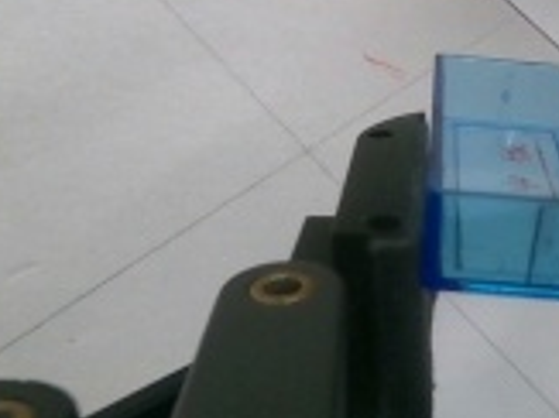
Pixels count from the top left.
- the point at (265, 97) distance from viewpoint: 223 millimetres.
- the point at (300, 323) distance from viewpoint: 76 millimetres.
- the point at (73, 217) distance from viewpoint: 199 millimetres.
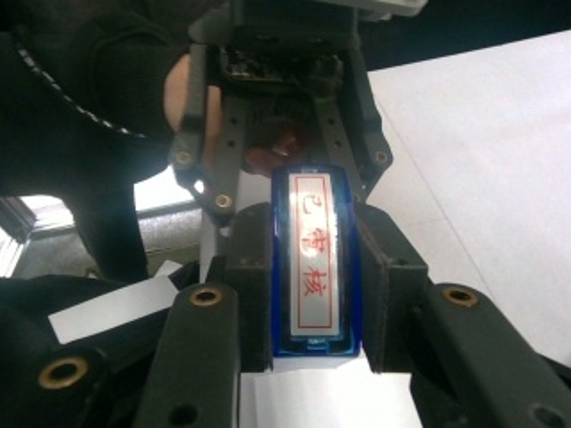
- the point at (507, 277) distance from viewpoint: 267 millimetres.
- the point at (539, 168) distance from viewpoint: 331 millimetres.
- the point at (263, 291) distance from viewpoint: 77 millimetres.
